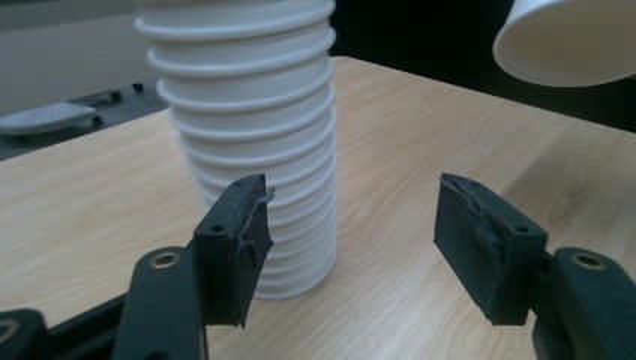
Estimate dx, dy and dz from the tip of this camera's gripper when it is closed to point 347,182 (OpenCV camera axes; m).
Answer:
(0.019, -0.006, 0.208)

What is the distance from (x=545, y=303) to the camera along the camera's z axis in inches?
2.58

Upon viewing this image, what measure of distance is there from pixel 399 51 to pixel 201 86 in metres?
1.35

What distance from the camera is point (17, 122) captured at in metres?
1.52

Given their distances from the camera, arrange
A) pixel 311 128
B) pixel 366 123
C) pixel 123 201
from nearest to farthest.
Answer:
pixel 311 128 < pixel 123 201 < pixel 366 123

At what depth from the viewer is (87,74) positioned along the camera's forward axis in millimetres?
1233

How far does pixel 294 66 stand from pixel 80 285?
0.738 ft

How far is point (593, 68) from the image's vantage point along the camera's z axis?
8.87 inches

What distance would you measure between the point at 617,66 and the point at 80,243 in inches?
16.48

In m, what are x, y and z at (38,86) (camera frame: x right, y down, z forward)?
(-1.002, -0.337, 1.155)

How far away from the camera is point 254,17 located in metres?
0.12

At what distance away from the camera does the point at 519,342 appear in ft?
0.63

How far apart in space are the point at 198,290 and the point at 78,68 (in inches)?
59.24

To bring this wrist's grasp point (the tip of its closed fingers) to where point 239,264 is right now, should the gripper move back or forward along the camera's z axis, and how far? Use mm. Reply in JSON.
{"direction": "back", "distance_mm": 40}

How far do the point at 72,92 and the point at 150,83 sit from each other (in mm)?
1005

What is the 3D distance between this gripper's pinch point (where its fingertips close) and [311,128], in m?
0.06

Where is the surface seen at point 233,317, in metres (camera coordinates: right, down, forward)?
(-0.019, 0.031, 0.074)

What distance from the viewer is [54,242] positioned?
0.27 metres

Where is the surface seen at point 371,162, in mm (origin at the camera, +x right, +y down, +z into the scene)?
(56, -19, 347)

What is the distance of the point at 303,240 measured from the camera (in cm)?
19.5

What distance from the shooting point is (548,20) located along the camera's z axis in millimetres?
206

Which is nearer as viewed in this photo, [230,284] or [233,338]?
[230,284]

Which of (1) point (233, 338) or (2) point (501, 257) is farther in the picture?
(1) point (233, 338)

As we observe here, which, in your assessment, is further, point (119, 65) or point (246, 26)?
point (119, 65)

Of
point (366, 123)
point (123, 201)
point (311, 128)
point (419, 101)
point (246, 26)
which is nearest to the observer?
point (246, 26)

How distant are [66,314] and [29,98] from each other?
52.59 inches

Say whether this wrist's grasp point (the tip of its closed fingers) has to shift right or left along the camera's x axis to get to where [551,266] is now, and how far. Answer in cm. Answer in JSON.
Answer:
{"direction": "right", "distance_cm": 3.7}
